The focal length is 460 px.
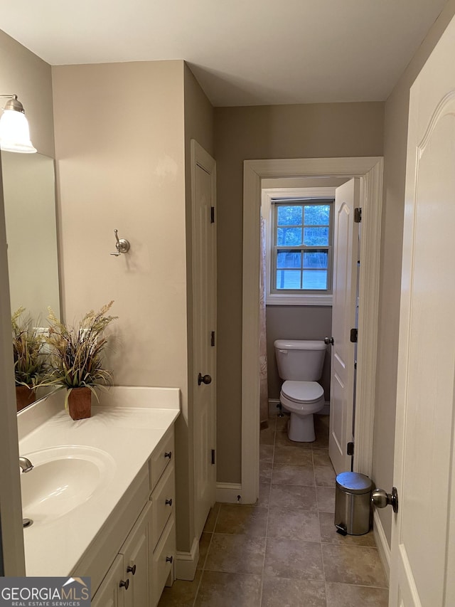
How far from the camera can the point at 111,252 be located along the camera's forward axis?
215 cm

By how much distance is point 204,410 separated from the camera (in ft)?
8.59

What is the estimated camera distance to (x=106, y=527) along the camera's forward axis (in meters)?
1.33

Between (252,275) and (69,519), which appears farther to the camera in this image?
(252,275)

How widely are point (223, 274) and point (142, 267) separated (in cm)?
80

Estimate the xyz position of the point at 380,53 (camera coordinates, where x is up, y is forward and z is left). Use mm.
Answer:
(1071, 1982, -657)

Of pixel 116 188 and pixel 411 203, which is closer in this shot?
pixel 411 203

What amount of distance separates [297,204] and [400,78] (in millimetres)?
2178

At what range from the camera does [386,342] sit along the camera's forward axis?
98.0 inches

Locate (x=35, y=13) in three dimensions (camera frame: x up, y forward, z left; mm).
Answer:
(1015, 1617, 673)

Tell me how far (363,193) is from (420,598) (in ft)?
7.12

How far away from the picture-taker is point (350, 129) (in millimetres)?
2654

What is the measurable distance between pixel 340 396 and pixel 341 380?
111 millimetres

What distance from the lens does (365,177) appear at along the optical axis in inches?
106

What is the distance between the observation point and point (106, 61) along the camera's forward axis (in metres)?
2.04

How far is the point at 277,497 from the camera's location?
10.0ft

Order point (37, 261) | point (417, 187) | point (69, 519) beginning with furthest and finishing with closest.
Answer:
point (37, 261), point (69, 519), point (417, 187)

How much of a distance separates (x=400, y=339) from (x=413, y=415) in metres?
0.25

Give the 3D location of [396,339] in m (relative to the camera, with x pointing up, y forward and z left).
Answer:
(-0.18, 2.26, -0.83)

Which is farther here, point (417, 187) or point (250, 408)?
point (250, 408)

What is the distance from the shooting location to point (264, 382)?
4.22 meters

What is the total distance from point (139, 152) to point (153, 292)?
63 cm

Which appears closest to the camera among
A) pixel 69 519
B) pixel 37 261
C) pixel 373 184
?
pixel 69 519
